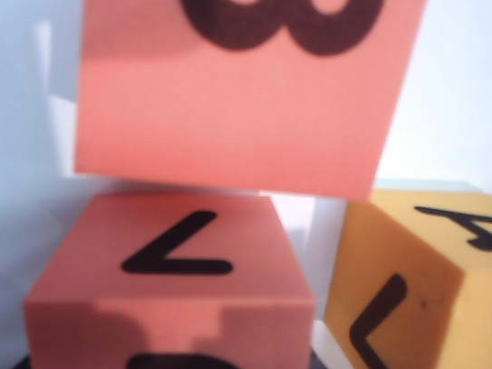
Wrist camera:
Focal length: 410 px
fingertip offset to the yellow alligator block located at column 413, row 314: right 6cm, up 0cm, forward 1cm
